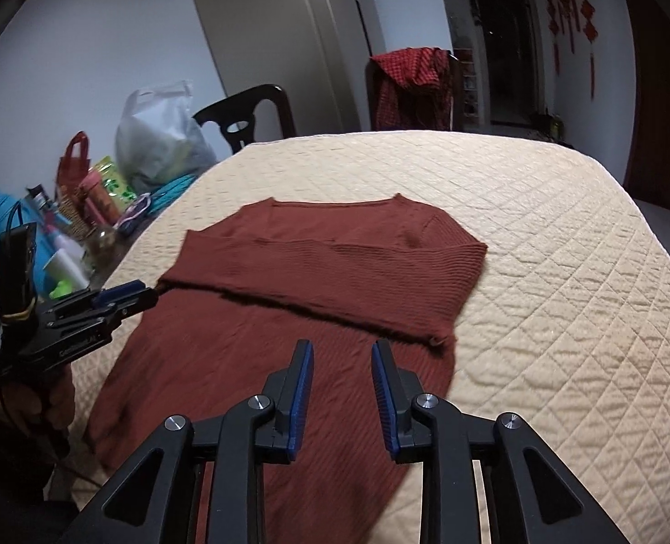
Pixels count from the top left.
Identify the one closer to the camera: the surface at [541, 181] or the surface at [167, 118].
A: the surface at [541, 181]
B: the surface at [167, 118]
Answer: A
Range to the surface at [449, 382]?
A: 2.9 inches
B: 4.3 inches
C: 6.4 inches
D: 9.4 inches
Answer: C
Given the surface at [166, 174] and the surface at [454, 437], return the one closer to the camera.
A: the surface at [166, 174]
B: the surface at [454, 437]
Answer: B
